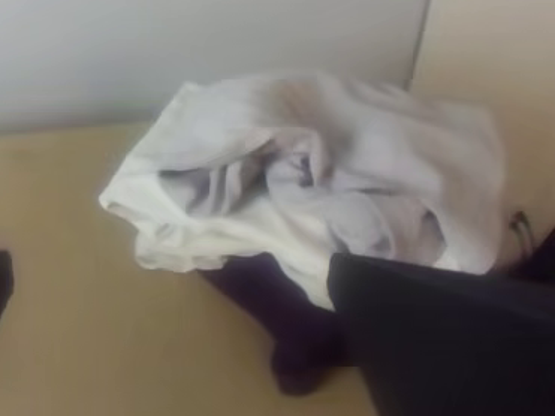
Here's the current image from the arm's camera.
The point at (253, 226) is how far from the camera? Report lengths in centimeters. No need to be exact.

About 35 cm.

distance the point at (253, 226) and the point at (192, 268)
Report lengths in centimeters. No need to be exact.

About 10 cm.

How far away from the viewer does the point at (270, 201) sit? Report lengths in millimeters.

About 343 mm.

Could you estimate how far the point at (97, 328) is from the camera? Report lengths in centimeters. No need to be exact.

About 37 cm.

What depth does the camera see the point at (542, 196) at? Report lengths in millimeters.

About 1321 mm.

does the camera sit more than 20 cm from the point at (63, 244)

Yes.

